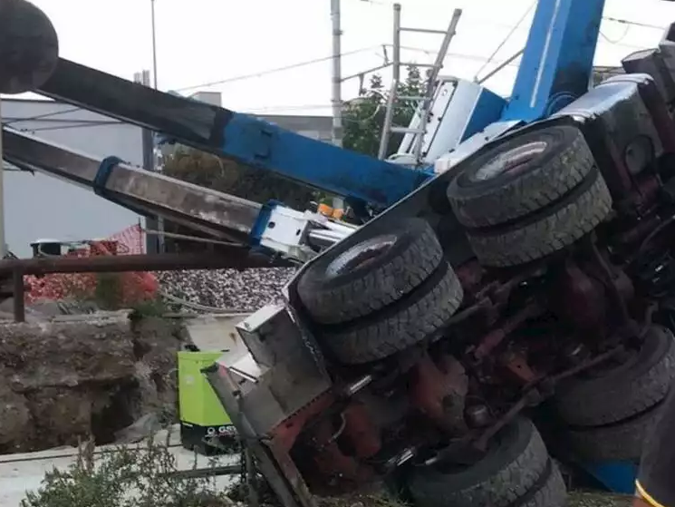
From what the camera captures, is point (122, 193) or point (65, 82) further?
point (122, 193)

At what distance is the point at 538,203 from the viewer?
16.6 ft

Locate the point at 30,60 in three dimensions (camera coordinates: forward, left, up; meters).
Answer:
(5.34, 1.49, 0.93)

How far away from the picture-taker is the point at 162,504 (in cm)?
540

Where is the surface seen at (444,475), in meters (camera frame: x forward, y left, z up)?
(5.23, -0.50, -1.03)

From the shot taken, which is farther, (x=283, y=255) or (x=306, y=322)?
(x=283, y=255)

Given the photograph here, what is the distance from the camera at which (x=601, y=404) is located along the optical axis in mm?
5648

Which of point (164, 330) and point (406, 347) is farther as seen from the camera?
point (164, 330)

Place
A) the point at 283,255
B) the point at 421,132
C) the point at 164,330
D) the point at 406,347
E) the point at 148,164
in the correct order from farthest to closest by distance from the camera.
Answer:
the point at 148,164 > the point at 164,330 > the point at 421,132 > the point at 283,255 > the point at 406,347

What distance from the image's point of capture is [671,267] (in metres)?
6.20

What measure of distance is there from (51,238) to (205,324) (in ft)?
56.1

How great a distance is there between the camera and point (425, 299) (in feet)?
15.7

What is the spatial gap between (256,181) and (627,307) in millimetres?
15977

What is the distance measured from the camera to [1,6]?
5.21 meters

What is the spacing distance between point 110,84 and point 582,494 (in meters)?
3.27

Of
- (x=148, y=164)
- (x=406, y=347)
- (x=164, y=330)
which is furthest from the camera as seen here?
(x=148, y=164)

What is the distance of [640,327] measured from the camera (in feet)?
19.2

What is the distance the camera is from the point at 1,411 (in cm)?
842

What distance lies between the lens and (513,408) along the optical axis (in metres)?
5.47

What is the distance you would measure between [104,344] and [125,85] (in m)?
3.57

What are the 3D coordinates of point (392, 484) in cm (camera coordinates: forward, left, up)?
(541, -27, -112)

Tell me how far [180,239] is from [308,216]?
1961 millimetres

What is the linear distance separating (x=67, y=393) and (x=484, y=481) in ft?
15.1
